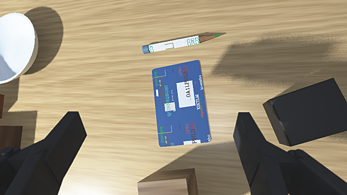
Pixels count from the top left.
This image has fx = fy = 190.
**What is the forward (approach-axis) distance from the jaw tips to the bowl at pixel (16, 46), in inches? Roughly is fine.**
7 inches

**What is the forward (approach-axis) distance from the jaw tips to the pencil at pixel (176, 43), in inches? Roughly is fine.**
4 inches

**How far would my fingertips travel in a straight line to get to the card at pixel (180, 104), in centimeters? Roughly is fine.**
7 centimeters

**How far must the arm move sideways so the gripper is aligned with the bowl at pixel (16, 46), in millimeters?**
left: 218 millimeters

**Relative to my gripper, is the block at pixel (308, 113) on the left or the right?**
right

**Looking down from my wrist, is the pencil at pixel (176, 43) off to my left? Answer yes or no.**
no

